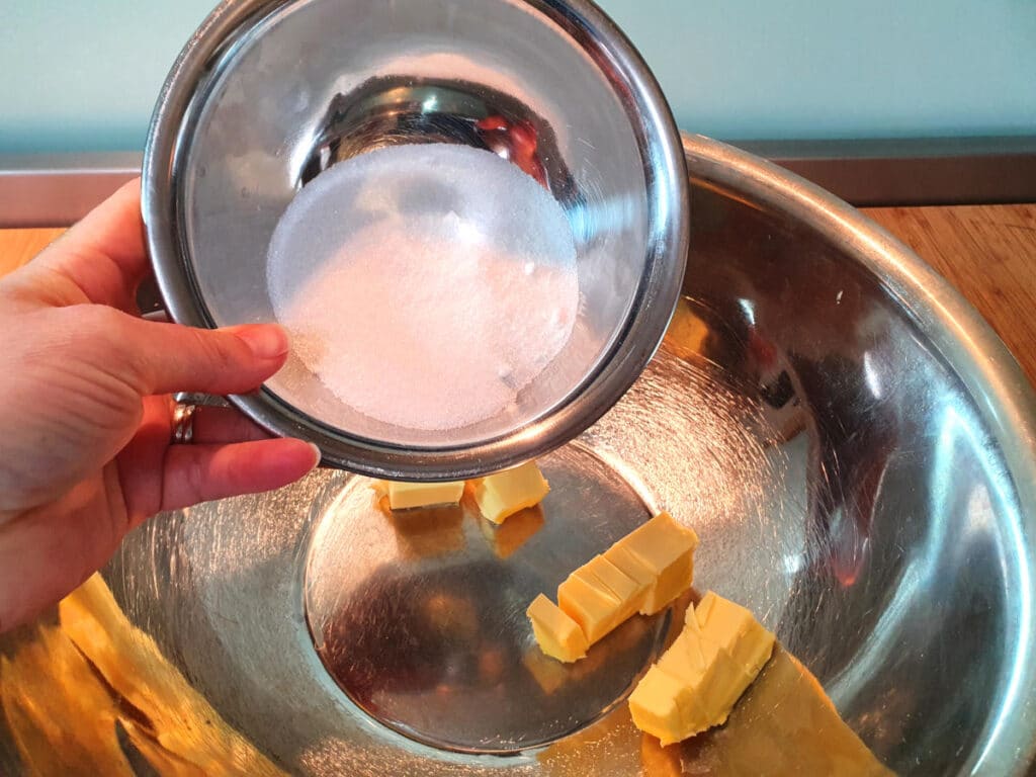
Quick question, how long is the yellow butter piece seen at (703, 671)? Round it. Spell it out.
five centimetres
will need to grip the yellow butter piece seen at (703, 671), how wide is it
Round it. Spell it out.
three centimetres
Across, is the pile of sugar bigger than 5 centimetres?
yes
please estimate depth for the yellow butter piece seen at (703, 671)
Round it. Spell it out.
forty-eight centimetres
